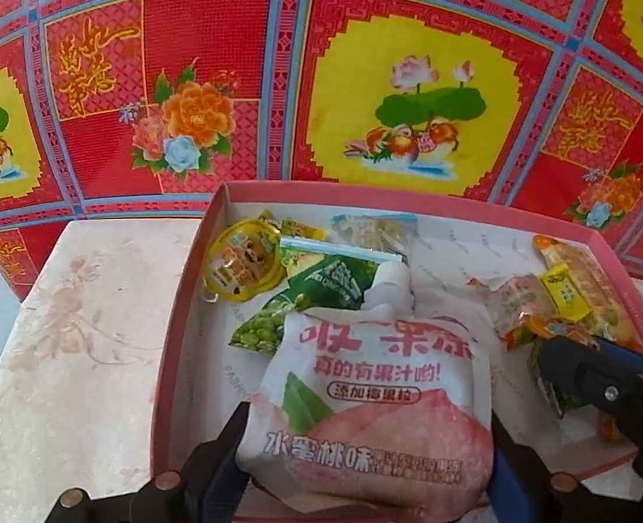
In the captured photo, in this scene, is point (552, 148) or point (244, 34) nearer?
point (244, 34)

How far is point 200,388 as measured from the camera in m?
0.144

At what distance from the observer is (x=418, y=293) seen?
7.65 inches

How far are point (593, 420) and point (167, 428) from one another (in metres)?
0.212

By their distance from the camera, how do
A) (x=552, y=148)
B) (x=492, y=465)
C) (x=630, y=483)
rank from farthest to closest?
(x=552, y=148) → (x=630, y=483) → (x=492, y=465)

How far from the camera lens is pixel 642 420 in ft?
0.197

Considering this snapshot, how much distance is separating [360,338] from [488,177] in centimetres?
16.1

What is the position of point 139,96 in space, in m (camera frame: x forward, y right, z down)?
(0.167, -0.103, -0.095)

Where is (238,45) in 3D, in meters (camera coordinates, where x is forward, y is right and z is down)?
(0.154, -0.044, -0.110)

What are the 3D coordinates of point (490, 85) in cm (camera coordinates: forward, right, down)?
(16.4, 8.8, -10.1)

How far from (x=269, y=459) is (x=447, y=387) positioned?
0.174ft

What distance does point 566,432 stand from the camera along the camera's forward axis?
137 millimetres

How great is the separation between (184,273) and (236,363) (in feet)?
0.152

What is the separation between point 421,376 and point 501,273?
0.505 feet

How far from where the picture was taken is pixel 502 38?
14.3cm

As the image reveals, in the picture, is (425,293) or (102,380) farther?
(425,293)

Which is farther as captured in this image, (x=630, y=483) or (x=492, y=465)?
(x=630, y=483)

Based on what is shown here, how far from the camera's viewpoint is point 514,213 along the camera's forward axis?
0.728 ft

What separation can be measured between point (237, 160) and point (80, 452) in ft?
0.572

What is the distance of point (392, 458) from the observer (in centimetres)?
7.9

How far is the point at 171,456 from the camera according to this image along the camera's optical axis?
0.352ft

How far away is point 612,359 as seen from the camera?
8.6cm

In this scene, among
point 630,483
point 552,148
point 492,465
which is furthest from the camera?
point 552,148
